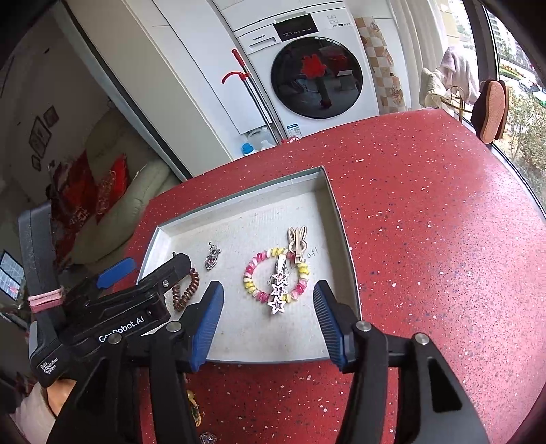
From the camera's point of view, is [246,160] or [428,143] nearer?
[428,143]

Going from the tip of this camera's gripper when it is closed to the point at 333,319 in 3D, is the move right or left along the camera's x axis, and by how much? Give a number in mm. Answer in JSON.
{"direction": "right", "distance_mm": 27}

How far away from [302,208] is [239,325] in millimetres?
162

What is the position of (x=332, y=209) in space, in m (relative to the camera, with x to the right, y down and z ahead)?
(0.078, -0.029, 0.242)

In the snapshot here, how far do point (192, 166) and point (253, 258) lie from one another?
996mm

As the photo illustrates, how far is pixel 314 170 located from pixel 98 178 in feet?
6.116

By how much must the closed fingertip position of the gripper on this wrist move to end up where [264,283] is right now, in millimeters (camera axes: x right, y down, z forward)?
(-4, 18, 93)

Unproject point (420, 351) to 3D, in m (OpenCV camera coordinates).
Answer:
(0.057, 0.044, 0.053)

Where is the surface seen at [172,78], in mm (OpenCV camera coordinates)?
(-410, -669, 653)

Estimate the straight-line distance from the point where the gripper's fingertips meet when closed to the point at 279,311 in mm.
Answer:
75

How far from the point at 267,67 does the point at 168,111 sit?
54.6 cm

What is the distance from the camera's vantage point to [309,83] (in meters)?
0.899

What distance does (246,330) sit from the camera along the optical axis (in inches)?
7.80

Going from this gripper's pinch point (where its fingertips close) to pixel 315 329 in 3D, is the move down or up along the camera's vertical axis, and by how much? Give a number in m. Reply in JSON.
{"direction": "down", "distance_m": 0.050}

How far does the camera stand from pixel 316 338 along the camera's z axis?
16.7 cm

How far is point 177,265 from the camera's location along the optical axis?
16.1cm

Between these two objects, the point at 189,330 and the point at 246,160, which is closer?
the point at 189,330

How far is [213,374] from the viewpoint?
0.182 meters

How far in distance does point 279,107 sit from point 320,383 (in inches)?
47.92

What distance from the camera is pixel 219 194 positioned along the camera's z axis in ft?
1.241

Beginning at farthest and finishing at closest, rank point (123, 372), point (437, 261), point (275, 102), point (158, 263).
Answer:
point (275, 102) > point (158, 263) > point (437, 261) > point (123, 372)

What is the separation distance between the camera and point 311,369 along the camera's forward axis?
153 mm

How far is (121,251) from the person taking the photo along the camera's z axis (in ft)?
3.351

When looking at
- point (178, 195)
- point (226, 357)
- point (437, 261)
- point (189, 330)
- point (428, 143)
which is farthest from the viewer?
point (178, 195)

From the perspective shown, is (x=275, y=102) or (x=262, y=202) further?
(x=275, y=102)

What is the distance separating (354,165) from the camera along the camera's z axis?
27.7 centimetres

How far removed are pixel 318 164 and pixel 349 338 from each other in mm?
286
